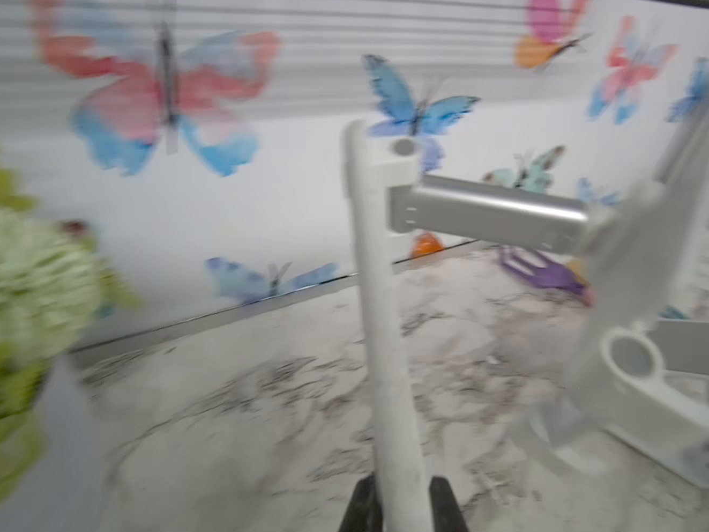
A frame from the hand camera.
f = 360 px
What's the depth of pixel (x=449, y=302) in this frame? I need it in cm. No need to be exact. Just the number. 40
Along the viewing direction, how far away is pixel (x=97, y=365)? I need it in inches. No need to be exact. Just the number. 13
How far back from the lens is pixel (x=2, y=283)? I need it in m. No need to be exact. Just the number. 0.16
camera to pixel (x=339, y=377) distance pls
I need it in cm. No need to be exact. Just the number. 32
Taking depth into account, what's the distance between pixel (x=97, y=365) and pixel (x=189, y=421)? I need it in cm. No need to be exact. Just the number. 10
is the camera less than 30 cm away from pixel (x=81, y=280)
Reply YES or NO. YES
